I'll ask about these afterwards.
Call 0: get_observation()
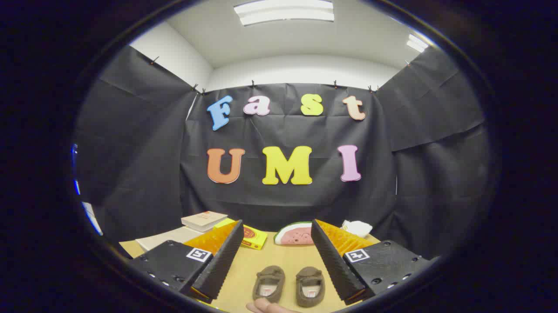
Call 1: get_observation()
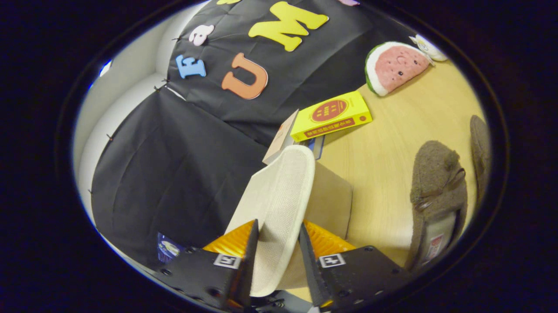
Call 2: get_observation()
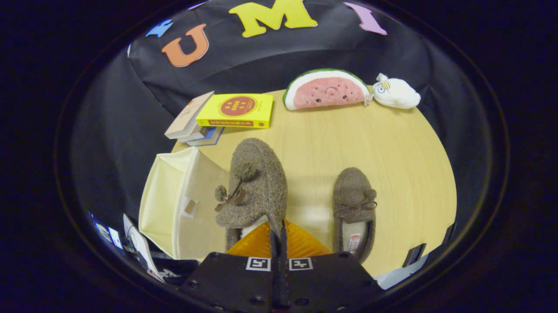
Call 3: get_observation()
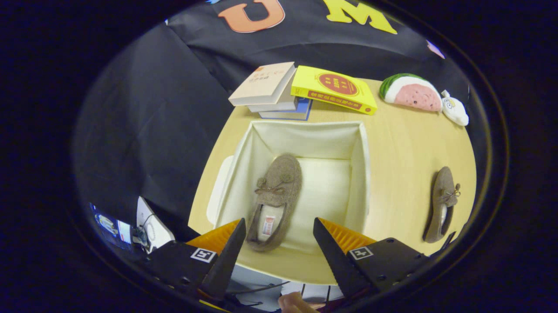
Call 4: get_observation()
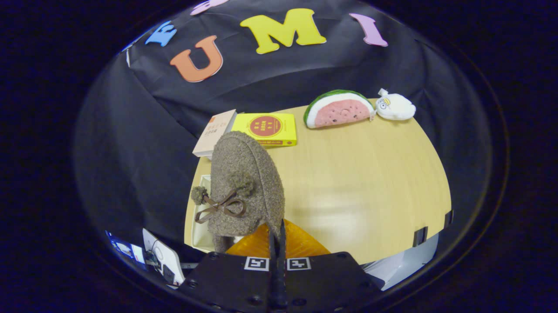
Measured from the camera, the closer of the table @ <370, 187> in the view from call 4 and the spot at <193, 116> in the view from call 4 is the table @ <370, 187> in the view from call 4.
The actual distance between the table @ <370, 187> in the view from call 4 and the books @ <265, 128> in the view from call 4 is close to 460 mm.
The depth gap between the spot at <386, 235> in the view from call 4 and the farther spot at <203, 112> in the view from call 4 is 527 mm.
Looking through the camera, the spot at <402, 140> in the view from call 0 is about 764 mm away.
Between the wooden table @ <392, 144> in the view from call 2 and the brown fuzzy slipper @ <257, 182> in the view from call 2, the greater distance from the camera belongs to the wooden table.
